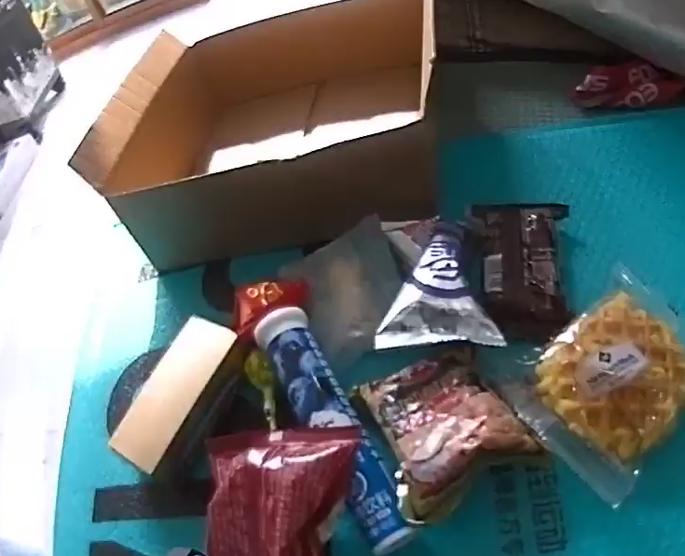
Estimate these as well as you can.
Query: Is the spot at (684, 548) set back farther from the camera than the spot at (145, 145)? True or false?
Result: False
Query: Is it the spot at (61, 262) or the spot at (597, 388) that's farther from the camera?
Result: Of the spot at (61, 262) and the spot at (597, 388), the one with the larger depth is the spot at (61, 262).
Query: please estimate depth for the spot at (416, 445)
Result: From the viewpoint of this photo, the spot at (416, 445) is 26.8 centimeters away.
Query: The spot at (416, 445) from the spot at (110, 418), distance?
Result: Between the spot at (416, 445) and the spot at (110, 418), the distance is 23.4 centimeters.
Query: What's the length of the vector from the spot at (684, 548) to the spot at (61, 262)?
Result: From the spot at (684, 548) to the spot at (61, 262) it is 134.1 centimeters.
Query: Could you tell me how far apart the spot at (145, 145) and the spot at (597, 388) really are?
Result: Taking depth into account, the spot at (145, 145) and the spot at (597, 388) are 39.2 centimeters apart.
